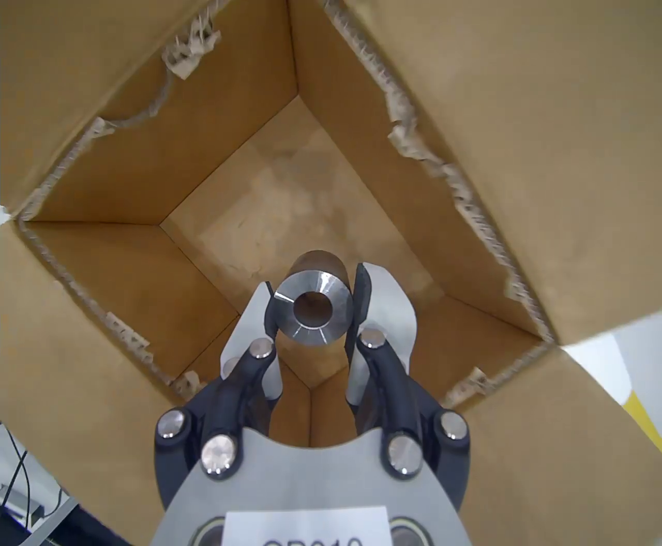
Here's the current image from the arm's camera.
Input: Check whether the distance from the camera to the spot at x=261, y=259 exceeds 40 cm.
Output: Nope
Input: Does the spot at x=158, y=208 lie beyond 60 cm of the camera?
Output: Nope
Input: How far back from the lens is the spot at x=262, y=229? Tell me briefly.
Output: Somewhere near 29.6 cm.
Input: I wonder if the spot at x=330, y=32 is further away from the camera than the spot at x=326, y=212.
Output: Nope
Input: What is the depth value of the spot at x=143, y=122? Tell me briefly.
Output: Somewhere near 15.4 cm.
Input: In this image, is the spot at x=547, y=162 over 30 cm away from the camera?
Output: Nope
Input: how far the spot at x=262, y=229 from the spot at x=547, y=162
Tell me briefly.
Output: Just about 25.9 cm.
